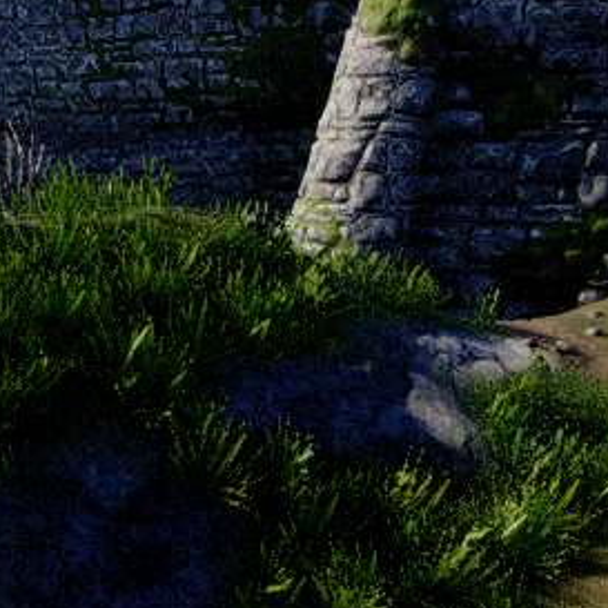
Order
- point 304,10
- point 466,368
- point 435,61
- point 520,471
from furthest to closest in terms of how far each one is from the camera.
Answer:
point 304,10
point 435,61
point 466,368
point 520,471

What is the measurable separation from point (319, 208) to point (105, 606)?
10.6 m

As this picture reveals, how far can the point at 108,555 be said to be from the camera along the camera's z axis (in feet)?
18.3

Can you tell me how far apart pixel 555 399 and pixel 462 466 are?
1633 mm

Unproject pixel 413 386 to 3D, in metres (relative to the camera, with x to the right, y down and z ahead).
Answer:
(1.21, 1.02, 8.54)

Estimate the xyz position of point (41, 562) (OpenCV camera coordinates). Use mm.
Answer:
(-2122, 2078, 5250)

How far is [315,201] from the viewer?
15.0m

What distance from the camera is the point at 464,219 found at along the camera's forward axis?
48.7ft

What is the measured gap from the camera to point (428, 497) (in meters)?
7.44

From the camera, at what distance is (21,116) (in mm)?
20885

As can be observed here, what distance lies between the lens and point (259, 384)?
7538mm

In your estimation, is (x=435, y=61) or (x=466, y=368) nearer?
(x=466, y=368)

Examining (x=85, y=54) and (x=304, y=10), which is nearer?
(x=304, y=10)

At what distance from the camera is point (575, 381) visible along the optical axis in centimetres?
992

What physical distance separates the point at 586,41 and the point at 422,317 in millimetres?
7261

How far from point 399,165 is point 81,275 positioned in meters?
8.62

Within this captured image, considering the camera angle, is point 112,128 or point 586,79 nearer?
point 586,79

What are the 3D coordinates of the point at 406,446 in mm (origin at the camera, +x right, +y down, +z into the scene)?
(1065, 1575, 7783)

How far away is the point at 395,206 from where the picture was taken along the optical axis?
14577mm

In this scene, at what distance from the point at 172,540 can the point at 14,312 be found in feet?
8.59

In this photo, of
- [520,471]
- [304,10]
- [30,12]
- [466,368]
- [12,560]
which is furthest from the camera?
[30,12]

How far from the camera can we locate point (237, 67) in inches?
761

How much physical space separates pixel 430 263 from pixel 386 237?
1077mm
